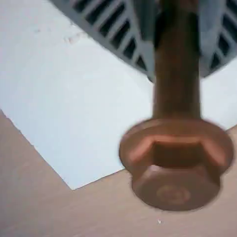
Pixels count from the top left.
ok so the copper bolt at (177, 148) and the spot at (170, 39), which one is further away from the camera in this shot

The spot at (170, 39) is deeper.

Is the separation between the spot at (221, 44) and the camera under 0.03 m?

No

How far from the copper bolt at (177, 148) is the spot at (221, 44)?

Roughly 0.046 m.

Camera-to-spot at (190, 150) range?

Close to 0.064 m.

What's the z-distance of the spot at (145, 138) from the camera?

Estimated at 0.067 m.

